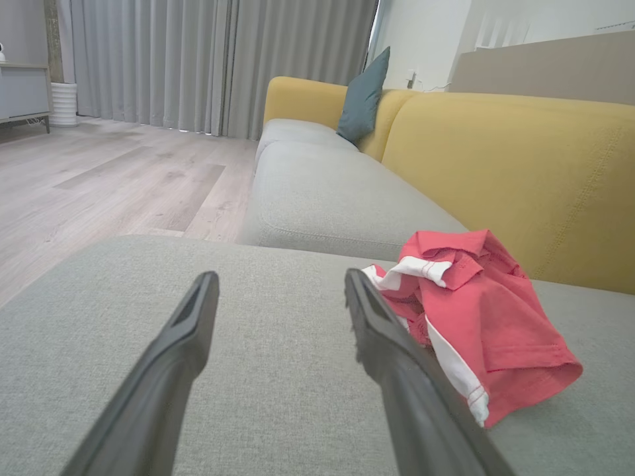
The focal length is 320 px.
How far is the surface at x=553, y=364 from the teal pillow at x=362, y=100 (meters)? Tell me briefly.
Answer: Around 1.8 m.
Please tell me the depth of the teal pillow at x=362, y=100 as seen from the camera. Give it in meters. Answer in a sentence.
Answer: Its depth is about 1.9 m.
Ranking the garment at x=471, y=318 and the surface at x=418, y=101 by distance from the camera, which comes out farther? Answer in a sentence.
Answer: The surface at x=418, y=101 sits farther back.
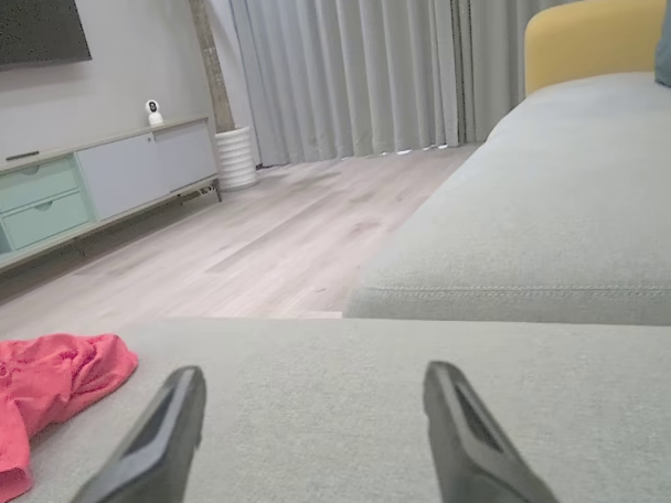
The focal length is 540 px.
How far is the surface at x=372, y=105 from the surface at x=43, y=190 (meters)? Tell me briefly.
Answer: Around 2.3 m.
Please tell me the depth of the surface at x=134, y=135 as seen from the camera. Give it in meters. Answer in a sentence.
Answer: Its depth is about 2.7 m.
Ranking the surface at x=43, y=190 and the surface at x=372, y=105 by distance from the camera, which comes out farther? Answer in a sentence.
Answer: The surface at x=372, y=105 sits farther back.
